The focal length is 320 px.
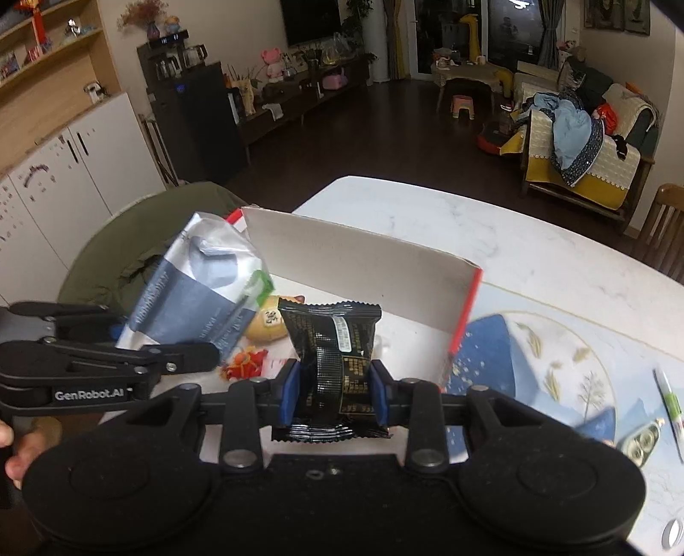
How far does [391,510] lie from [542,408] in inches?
12.34

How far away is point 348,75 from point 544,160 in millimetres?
2746

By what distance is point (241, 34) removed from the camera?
6.551 feet

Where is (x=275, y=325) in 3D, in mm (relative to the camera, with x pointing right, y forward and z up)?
(-62, 329, -34)

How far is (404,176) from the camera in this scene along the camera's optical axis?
192.0cm

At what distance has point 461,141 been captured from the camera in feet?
7.303

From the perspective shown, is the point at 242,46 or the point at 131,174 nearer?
the point at 131,174

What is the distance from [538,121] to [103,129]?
7.664ft

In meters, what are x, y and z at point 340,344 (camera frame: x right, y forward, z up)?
(0.002, 0.144, -0.023)

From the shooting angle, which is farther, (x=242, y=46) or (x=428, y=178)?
(x=242, y=46)

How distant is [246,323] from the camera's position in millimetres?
197

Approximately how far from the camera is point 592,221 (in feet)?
4.657

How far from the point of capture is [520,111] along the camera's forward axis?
1.732m

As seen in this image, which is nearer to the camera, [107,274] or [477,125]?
[107,274]

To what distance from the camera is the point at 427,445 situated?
0.062 metres

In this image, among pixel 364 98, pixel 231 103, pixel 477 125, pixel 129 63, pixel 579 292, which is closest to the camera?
pixel 579 292

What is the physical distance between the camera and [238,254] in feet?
0.591

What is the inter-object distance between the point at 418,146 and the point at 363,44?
2455 millimetres

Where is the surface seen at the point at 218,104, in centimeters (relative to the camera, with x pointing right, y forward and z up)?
(-80.9, 182.6, 130.3)

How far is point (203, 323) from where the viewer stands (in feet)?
0.580

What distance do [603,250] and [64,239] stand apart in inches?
83.91

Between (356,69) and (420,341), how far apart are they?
4.021m

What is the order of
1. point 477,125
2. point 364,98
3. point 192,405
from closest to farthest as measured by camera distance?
point 192,405, point 477,125, point 364,98
